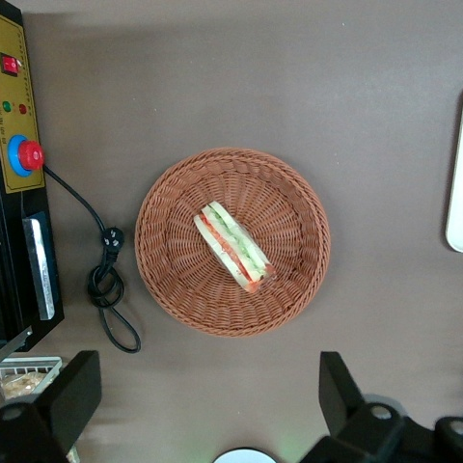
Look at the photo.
1. Is the basket at (171,289) located at the right of the gripper, in this picture?
[A] Yes
[B] No
B
2. How far ahead of your fingertips is the basket at (171,289), counting only the way the gripper faces?
[A] 426 millimeters
[B] 225 millimeters
A
